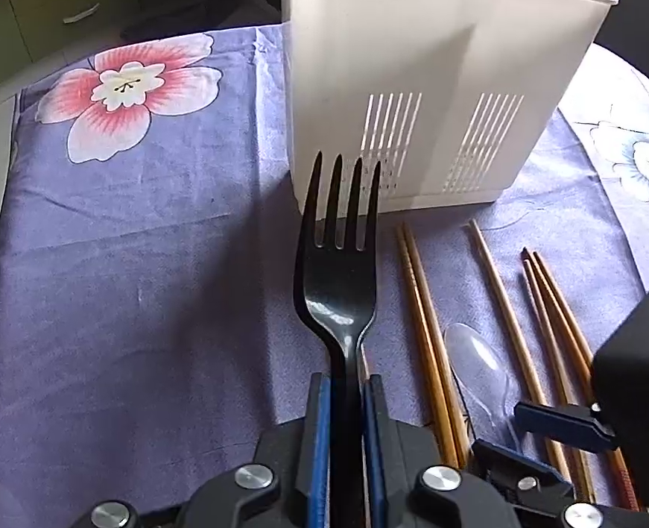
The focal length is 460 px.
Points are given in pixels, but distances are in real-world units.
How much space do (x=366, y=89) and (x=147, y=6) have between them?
1.775 meters

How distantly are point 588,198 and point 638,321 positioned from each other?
255mm

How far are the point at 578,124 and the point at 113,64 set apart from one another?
1.328 feet

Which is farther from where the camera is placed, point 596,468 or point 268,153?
point 268,153

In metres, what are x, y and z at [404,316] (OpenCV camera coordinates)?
(0.043, 0.028, 0.240)

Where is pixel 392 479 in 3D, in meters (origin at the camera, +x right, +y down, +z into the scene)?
(0.013, 0.041, 0.081)

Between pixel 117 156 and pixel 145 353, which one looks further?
pixel 117 156

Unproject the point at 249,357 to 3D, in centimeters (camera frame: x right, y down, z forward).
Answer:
(-3.8, 4.6, 22.4)

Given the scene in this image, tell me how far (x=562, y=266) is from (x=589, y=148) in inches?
5.05

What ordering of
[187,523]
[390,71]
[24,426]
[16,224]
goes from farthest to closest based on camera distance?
[16,224] > [24,426] > [390,71] > [187,523]

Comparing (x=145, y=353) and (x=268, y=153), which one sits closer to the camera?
(x=145, y=353)

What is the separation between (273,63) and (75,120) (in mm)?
165

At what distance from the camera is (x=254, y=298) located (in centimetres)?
24.1

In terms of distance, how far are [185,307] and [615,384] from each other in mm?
208

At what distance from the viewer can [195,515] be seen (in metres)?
0.067

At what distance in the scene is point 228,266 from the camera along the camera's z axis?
24.9 cm

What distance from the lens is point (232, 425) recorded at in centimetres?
20.7

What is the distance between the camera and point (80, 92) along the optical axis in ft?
1.072

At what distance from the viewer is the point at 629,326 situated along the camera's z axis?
0.255ft

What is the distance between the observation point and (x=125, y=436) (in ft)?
0.655

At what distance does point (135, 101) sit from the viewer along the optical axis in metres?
0.320

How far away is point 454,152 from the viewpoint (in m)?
0.227

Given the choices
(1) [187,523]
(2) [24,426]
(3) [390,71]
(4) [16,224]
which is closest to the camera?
(1) [187,523]
